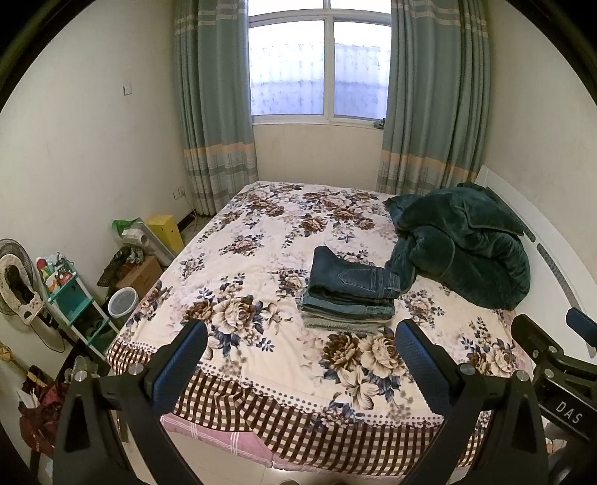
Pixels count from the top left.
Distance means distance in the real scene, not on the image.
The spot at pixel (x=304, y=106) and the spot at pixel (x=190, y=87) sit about 108 centimetres from each other.
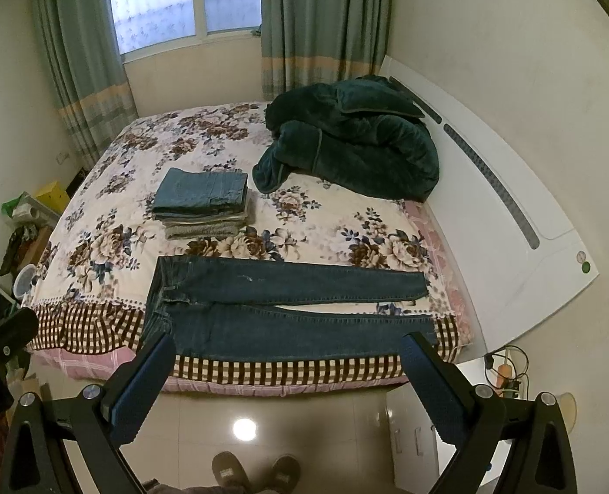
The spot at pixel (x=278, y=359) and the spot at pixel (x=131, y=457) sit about 95 centimetres from each other.
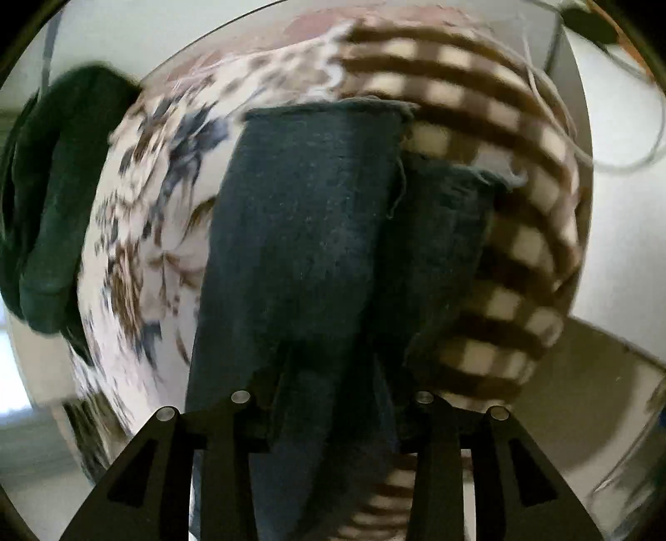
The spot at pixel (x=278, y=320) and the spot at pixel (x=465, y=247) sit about 10 centimetres from each other.
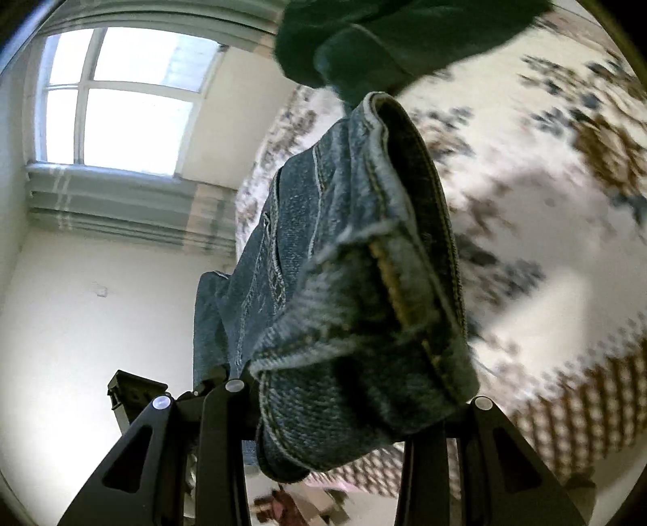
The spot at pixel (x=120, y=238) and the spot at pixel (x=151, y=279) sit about 61 centimetres from each other.
